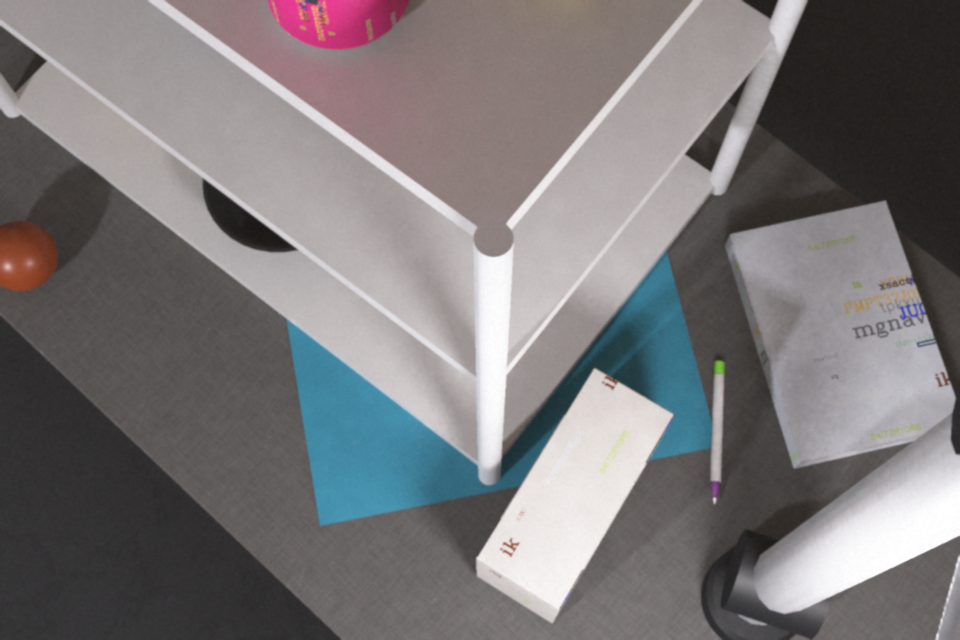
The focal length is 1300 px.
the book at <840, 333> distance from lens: 103.1 centimetres
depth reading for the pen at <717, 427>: 102.4 centimetres
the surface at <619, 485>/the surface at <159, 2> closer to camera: The surface at <159, 2>
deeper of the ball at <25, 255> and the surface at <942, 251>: The surface at <942, 251>
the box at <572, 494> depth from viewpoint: 91.5 centimetres
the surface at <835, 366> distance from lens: 102.2 centimetres
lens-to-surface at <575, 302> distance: 105.0 centimetres
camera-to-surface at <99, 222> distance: 109.0 centimetres
